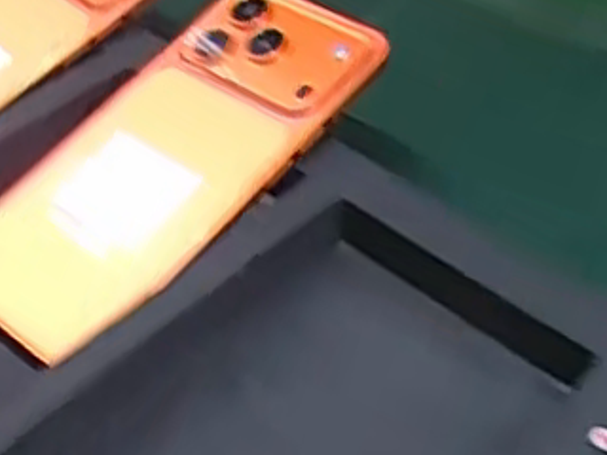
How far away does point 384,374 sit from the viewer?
35.0 centimetres

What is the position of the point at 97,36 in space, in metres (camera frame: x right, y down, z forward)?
(-0.081, -0.075, 0.446)

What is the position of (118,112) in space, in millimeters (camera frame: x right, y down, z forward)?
(-66, -41, 405)

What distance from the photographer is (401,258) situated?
375mm

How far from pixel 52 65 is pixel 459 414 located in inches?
8.34

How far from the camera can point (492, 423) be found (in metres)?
0.336

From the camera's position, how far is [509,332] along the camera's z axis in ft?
1.154

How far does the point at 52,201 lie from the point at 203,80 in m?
0.069

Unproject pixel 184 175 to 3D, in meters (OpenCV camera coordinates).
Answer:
(-0.040, -0.018, 0.388)

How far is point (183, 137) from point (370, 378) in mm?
108

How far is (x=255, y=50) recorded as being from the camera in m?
0.412

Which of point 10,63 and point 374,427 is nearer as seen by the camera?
point 374,427

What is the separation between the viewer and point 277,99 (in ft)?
1.299

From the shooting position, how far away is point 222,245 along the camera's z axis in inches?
14.84

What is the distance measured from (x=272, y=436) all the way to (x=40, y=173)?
0.126 meters

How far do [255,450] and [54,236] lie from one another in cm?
10.1

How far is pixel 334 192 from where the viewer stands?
0.380 m

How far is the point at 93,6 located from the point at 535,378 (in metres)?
0.227

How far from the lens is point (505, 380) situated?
1.125 ft
